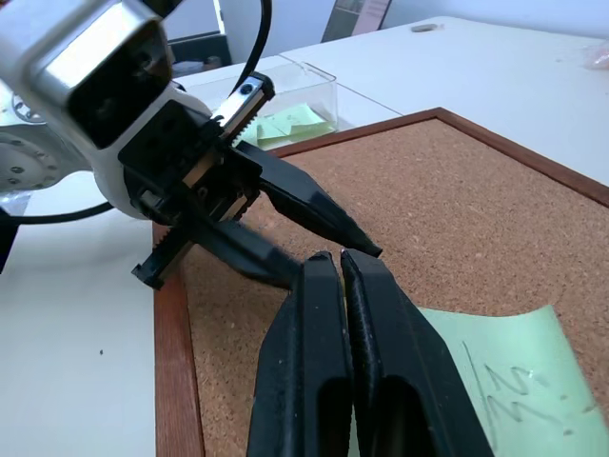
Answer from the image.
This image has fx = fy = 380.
Operator: How far back from the lens is the green note at column 496, row 372? A rough figure will do.
Robot: 15 centimetres
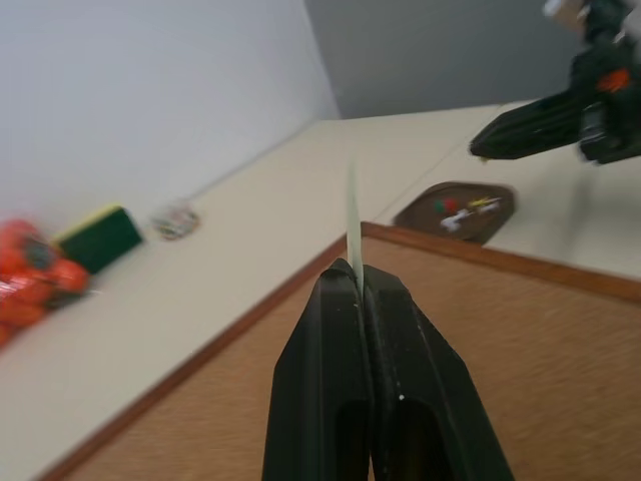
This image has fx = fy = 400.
Operator: How far back from the lens is the tray at column 500, row 200? A rough figure will do.
Robot: 34 centimetres
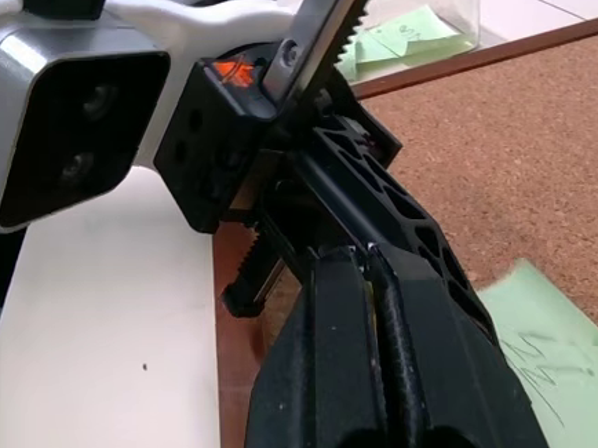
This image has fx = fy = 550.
Operator: How far back from the lens is the pale-green square paper note at column 571, row 370? A rough figure will do.
Robot: 15 centimetres
